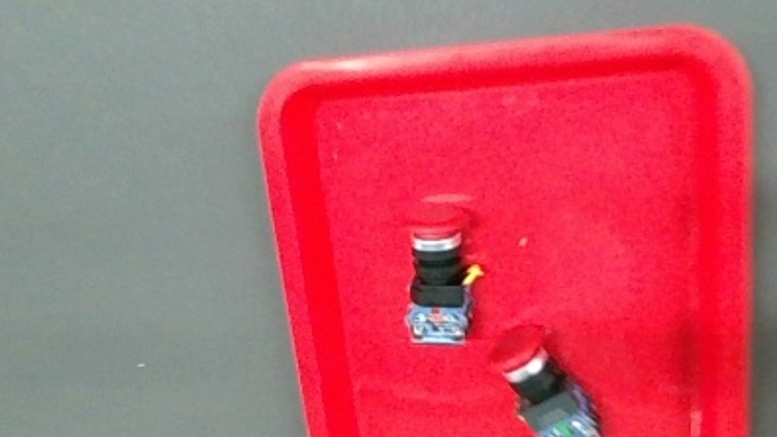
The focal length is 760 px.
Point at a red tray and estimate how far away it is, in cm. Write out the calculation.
Position in the image: (593, 153)
Edge pixels: (293, 335), (748, 292)
Size in pixels = √((748 − 293)² + (335 − 292)²) = 457 px
True size ≈ 26.9 cm
Distance = focal length × true size ÷ size in pixels = 760 × 26.9 ÷ 457 = 44.7 cm
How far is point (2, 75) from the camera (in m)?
0.488
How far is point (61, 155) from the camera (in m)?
0.497
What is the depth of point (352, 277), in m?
0.480
